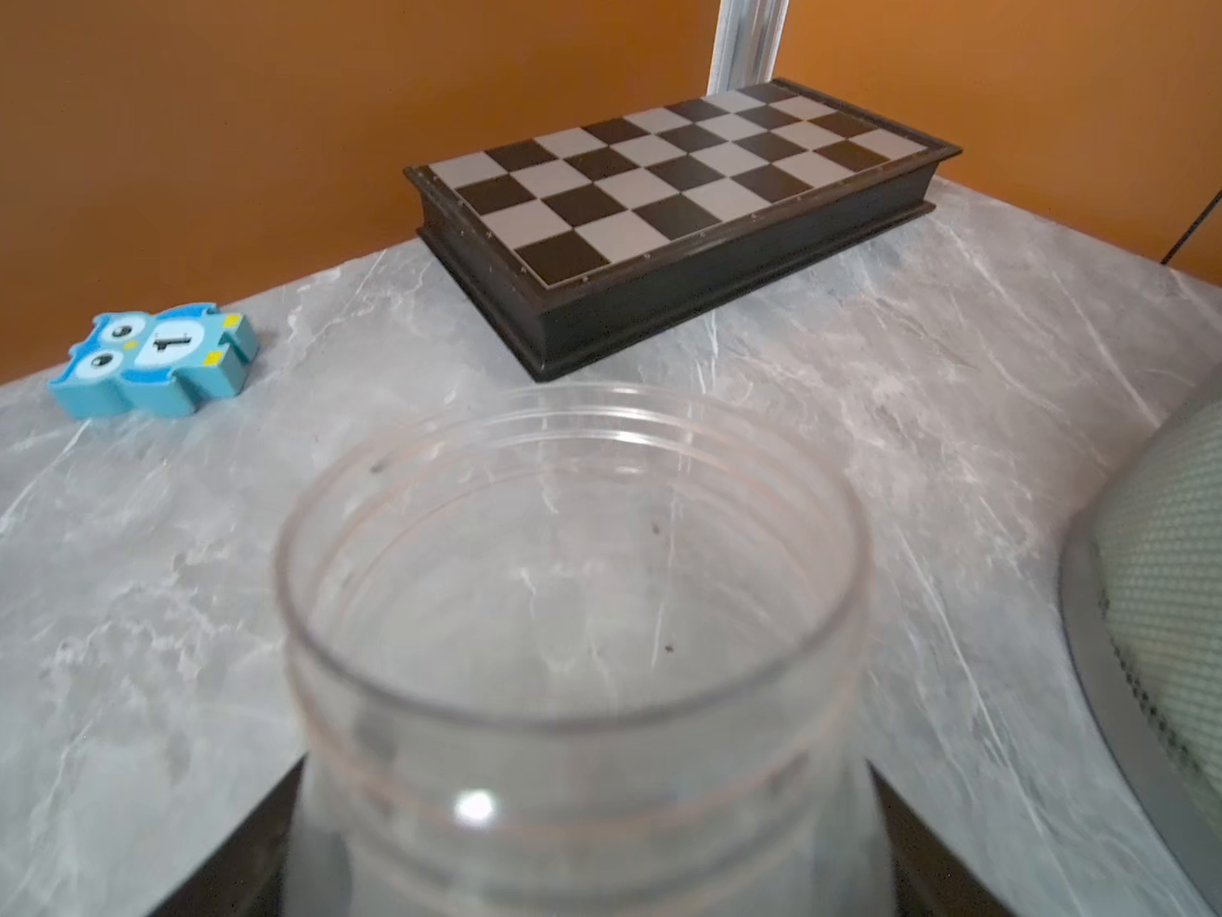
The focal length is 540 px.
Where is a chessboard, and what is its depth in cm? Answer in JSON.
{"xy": [596, 231], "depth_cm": 27.6}
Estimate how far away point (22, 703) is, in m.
0.163
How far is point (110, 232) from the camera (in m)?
0.281
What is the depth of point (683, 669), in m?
0.178
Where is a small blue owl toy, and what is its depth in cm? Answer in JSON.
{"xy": [149, 362], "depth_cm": 23.6}
